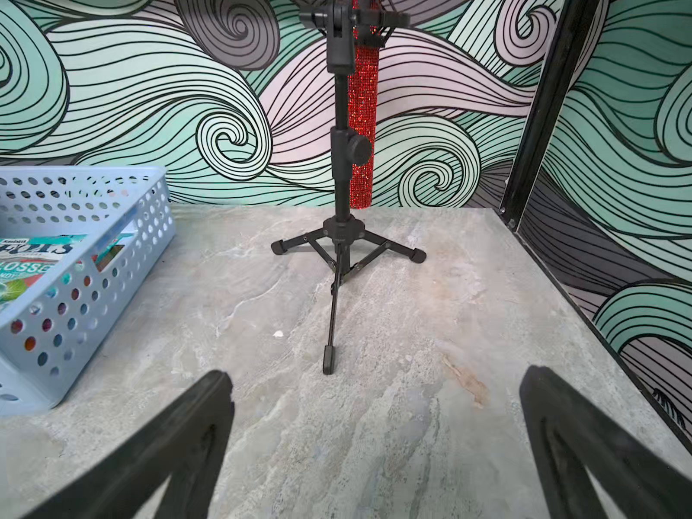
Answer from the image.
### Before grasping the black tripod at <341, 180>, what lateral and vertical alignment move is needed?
3.0 centimetres to the left and 2.0 centimetres up.

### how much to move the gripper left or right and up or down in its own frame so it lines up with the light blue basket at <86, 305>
24.8 centimetres to the left and 6.1 centimetres down.

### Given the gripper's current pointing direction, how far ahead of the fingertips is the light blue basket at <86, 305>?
14.3 centimetres.

